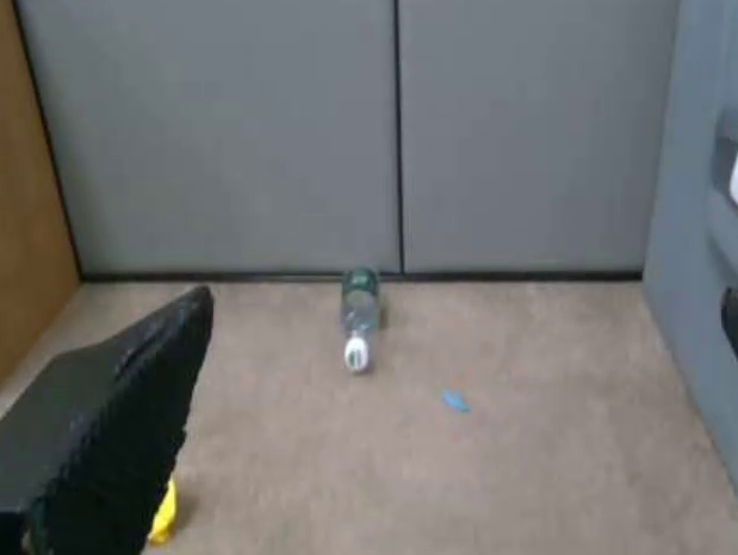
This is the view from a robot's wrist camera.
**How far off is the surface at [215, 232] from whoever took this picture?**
Looks like 104.9 centimetres.

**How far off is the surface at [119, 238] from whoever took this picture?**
Looks like 106.7 centimetres.

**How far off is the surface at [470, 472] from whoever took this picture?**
Looks like 68.4 centimetres.

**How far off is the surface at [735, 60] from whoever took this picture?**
Looks like 66.3 centimetres.

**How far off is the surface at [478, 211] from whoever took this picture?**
Looks like 99.2 centimetres.

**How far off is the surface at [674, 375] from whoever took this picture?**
Looks like 79.3 centimetres.

